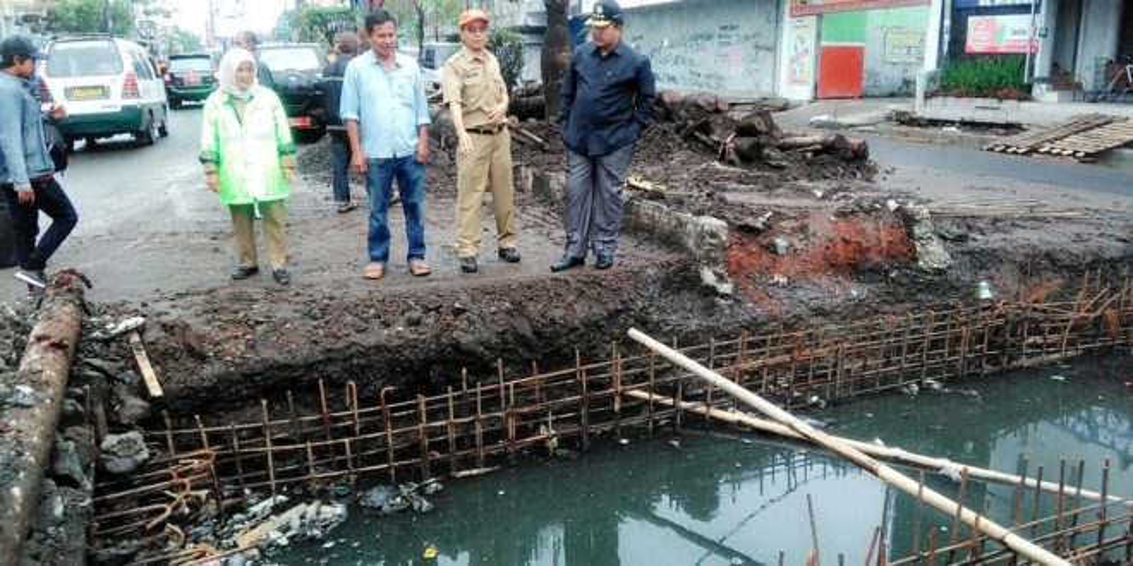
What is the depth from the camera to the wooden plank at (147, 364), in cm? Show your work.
Opposite edges: (131, 331), (158, 398)
True size parallel to the image plane ≈ 38.9 cm
Size in the image = √((158 - 131)² + (398 - 331)²) = 72 px
Focal length ≈ 880 px
Distance = focal length × true size / size in the image = 880 × 38.9 / 72 = 475.4 cm
